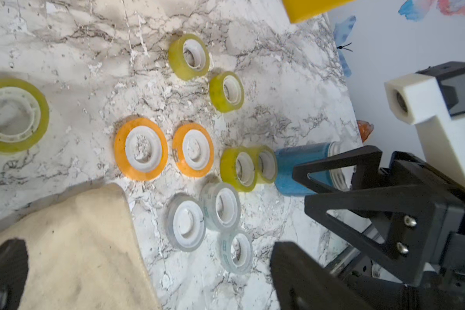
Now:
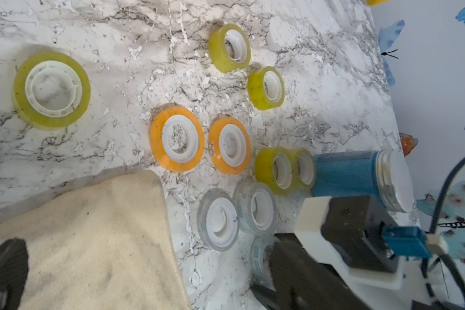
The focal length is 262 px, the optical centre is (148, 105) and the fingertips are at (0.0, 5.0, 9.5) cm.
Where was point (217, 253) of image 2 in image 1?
[185, 254]
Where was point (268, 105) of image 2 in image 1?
[229, 108]
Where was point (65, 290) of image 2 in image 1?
[34, 308]
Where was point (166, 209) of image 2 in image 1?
[132, 218]
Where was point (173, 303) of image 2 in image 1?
[143, 307]
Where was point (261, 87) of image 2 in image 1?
[221, 91]
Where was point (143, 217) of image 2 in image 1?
[109, 229]
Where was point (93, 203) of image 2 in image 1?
[58, 221]
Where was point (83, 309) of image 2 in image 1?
out of view
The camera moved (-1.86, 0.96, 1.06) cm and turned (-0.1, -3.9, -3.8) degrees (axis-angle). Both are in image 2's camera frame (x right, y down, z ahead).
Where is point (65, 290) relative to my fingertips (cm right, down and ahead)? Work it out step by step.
Match in image 1: (34, 308)
Lens distortion: small
Corrected for the turn = (34, 308) rotated by (0.1, 3.9, 3.8) degrees = (42, 294)
Parallax in x = 42 - 65 = -23 px
Pixels from centre = 42 - 148 = -106 px
Depth = (focal length · move right - pixels from centre · move ahead) / parallax = (262 · (-1.86) - (-106) · 1.06) / (-23) = (-487.32 - (-112.36)) / (-23) = -374.96 / (-23) = 16.3 cm
Right of the camera ≈ -5.2 cm
Down from the camera ≈ 10.8 cm
Offset = (right, down, depth) - fingertips = (-5.2, 10.8, 16.3) - (0.0, 5.0, 9.5) = (-5.2, 5.8, 6.8) cm
Between the fingers? no
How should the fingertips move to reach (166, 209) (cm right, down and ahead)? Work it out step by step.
Match in image 1: (132, 218)
Lens distortion: small
Corrected for the turn = (132, 218) rotated by (0.1, 3.9, 3.8) degrees = (142, 216)
Parallax in x = 142 - 166 = -24 px
Pixels from centre = 142 - 148 = -6 px
Depth = (focal length · move right - pixels from centre · move ahead) / parallax = (262 · (-1.86) - (-6) · 1.06) / (-24) = (-487.32 - (-6.36)) / (-24) = -480.96 / (-24) = 20.0 cm
Right of the camera ≈ 1.4 cm
Down from the camera ≈ 7.4 cm
Offset = (right, down, depth) - fingertips = (1.4, 7.4, 20.0) - (0.0, 5.0, 9.5) = (1.4, 2.4, 10.5) cm
Between the fingers? no
